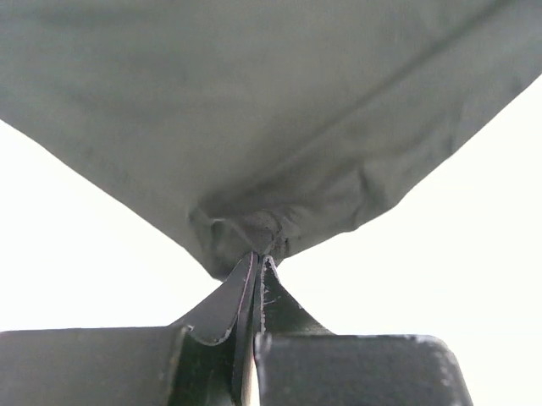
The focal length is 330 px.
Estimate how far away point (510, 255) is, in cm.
21.2
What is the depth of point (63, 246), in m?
0.218
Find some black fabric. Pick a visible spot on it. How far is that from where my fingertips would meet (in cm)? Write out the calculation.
Where the fingertips would meet: at (258, 260), depth ~ 14.8 cm
Black fabric: at (260, 126), depth ~ 18.6 cm
Ahead = object depth - fingertip depth = 18.6 - 14.8 = 3.8 cm
Right of the fingertips ~ -0.1 cm
Down from the fingertips ~ -6.9 cm
Total distance = sqrt(ahead**2 + right**2 + down**2) = sqrt(3.8**2 + (-0.1)**2 + (-6.9)**2) = 7.9 cm
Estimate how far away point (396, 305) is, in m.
0.227
